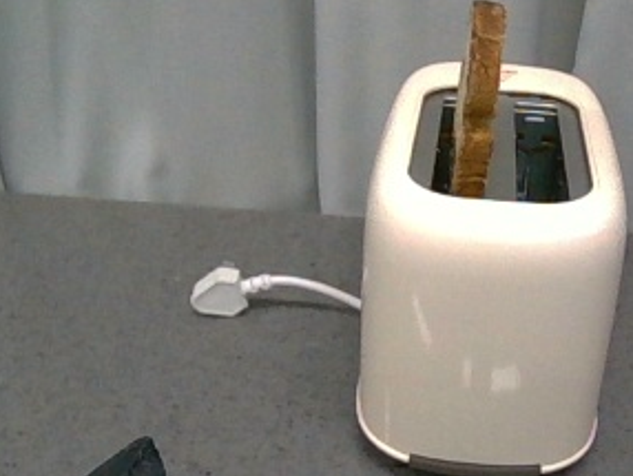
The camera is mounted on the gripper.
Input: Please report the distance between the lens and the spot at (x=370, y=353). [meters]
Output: Around 0.455 m.
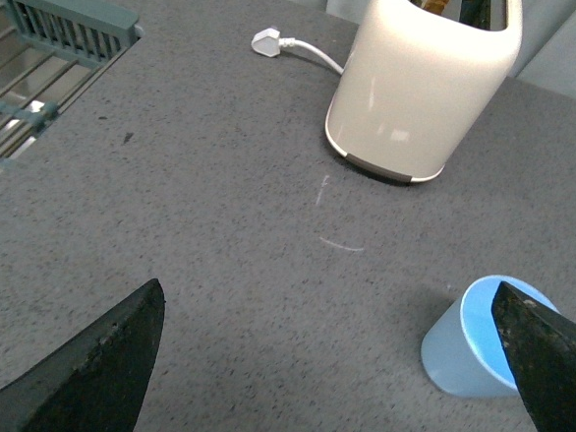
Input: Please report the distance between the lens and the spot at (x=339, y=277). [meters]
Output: Around 0.342 m.
